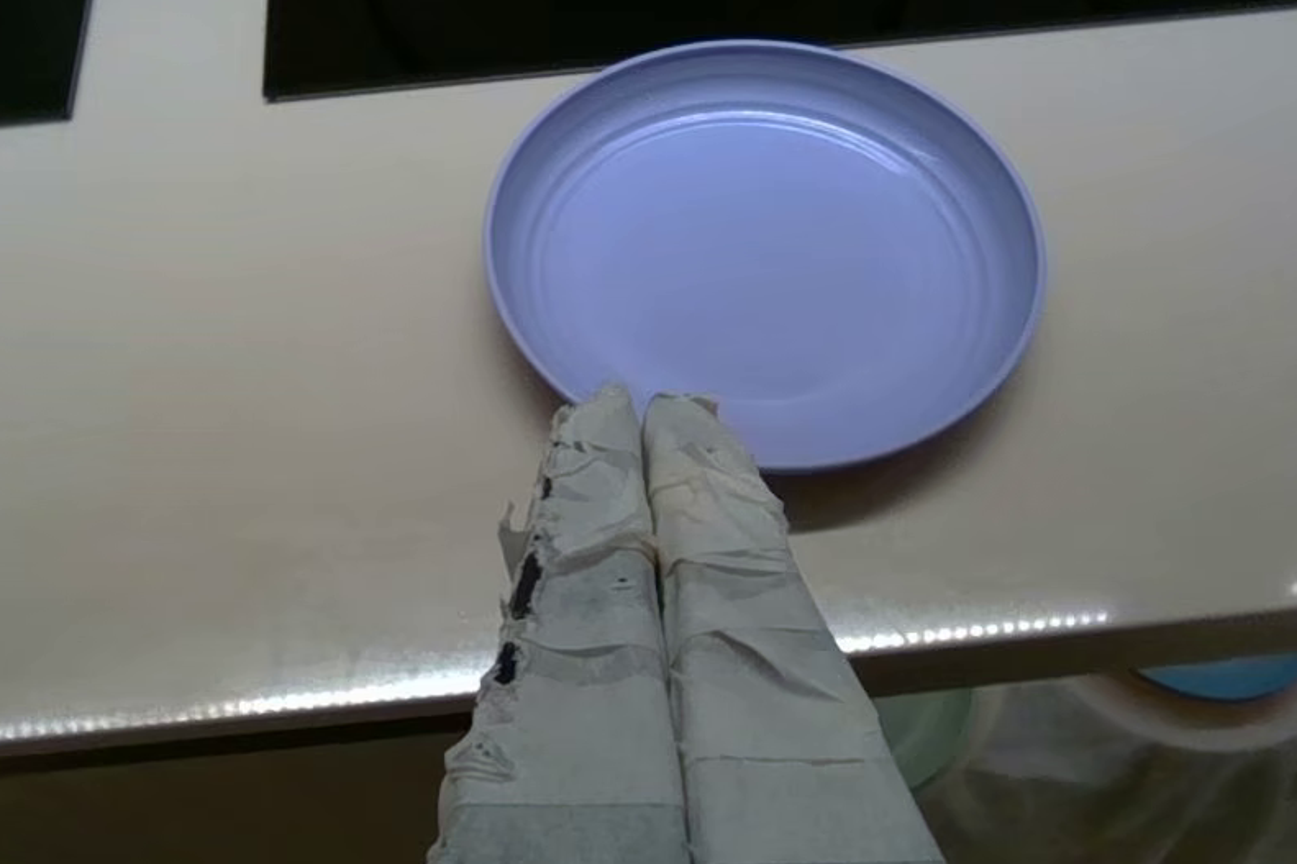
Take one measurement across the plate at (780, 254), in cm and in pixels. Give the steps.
Actual size ≈ 19.4 cm
Endpoints: (507, 155), (1028, 345)
Apparent size = √((1028 - 507)² + (345 - 155)²) = 555 px
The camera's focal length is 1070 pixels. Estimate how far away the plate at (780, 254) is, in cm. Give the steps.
Depth = focal length · actual size / apparent size = 1070 · 19.4 / 555 = 37.4 cm
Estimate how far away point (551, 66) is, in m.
0.459
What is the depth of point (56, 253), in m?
0.418
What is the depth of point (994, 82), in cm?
44.9
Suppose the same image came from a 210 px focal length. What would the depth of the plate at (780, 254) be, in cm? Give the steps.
Depth = focal length · actual size / apparent size = 210 · 19.4 / 555 = 7.3 cm
